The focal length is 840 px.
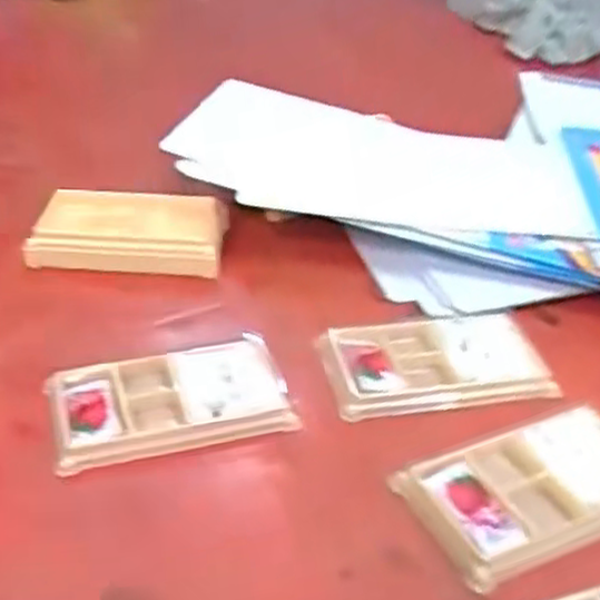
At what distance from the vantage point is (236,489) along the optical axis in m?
0.453

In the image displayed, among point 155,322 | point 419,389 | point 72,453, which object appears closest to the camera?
point 72,453

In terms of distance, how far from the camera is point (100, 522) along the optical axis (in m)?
0.431

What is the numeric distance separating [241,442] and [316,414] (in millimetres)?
49

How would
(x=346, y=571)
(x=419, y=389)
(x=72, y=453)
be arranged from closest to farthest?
1. (x=346, y=571)
2. (x=72, y=453)
3. (x=419, y=389)

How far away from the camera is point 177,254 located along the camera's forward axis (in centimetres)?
61.6

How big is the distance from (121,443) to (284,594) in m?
0.127

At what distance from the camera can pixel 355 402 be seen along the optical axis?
504 millimetres

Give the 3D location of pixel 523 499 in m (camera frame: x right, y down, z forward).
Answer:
(0.118, 0.105, 0.439)

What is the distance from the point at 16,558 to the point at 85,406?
3.72 inches

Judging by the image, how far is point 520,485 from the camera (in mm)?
445

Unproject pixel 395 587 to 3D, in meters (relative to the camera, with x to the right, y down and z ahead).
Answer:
(0.046, 0.139, 0.404)

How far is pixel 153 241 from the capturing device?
62.0 centimetres

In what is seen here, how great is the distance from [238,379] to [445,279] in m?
0.191

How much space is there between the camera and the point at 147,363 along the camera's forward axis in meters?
0.524

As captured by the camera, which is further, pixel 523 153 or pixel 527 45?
pixel 527 45

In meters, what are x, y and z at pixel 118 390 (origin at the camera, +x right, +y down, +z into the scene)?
(-0.107, 0.053, 0.493)

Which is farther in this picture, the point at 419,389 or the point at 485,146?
the point at 485,146

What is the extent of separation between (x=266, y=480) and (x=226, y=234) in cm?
26.5

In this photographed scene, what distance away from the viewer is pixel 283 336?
559 millimetres

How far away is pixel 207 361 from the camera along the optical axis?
527mm

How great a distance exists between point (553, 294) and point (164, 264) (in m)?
0.284

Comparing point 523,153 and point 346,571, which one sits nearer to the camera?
point 346,571
